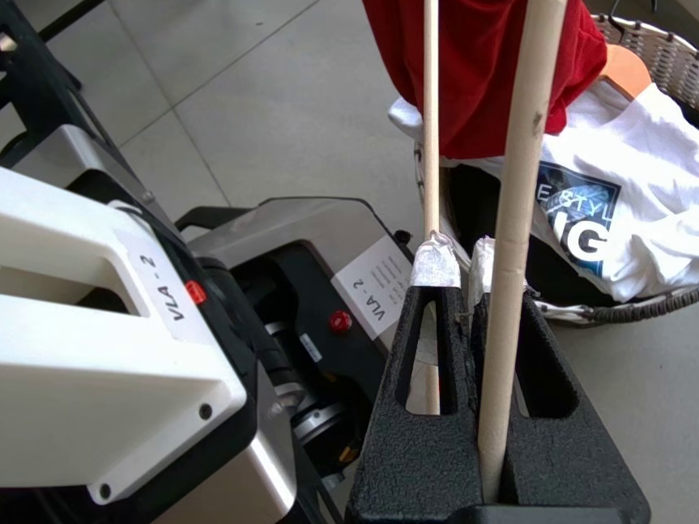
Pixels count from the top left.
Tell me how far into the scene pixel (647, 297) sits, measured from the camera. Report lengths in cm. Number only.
49.3
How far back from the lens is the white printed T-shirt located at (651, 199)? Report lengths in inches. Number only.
19.6
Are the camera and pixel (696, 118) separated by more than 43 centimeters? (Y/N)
Y.
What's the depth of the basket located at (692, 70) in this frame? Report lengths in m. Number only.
0.544
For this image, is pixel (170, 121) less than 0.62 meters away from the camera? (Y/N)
N.
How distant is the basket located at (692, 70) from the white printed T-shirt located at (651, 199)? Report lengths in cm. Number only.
17.8
